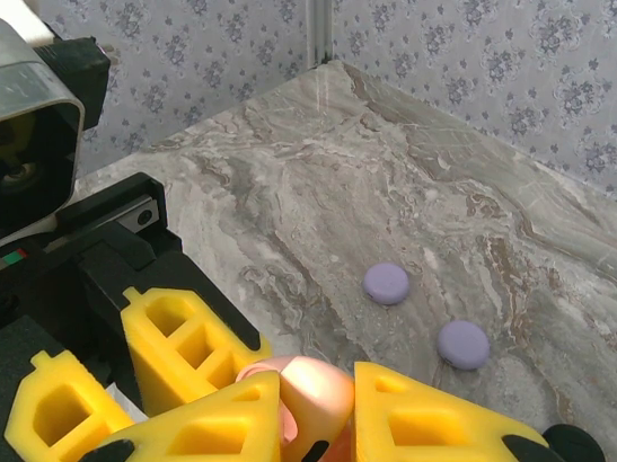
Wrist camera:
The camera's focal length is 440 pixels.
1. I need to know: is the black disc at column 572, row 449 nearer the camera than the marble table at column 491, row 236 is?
Yes
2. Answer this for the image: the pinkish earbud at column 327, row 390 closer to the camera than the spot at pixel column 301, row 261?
Yes
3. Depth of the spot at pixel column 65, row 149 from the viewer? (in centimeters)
Close to 8.9 cm.
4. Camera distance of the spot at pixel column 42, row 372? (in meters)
0.101 m.
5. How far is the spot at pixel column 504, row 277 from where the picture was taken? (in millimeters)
It's roughly 501 mm from the lens.
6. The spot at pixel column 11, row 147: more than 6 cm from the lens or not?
Yes
